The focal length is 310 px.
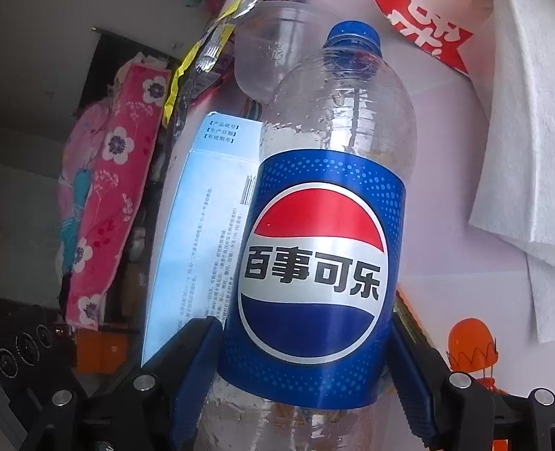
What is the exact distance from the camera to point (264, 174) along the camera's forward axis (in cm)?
11.6

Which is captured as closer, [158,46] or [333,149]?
[333,149]

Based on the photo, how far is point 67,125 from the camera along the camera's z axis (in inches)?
123.87

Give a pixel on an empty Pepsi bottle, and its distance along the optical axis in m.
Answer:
(322, 268), 0.093 m

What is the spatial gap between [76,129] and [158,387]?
2.924m

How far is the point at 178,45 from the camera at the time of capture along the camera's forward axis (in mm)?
1895

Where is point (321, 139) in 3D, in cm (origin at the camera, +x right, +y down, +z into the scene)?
(1.6, -3.2, 10.9)

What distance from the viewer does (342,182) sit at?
0.331 ft

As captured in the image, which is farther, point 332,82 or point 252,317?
point 332,82

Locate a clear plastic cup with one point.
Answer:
[270,50]

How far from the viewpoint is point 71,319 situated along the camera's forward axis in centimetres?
152.4

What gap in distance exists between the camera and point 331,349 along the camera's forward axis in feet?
0.285

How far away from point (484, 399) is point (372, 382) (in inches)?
1.58

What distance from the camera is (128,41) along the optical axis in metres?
1.808

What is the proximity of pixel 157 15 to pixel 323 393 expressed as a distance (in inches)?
88.15

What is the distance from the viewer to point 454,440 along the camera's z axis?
0.173 feet

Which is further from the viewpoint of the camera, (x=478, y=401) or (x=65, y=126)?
(x=65, y=126)

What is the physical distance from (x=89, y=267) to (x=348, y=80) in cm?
195.9

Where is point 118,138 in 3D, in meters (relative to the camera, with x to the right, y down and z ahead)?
(-1.071, -0.595, 1.795)
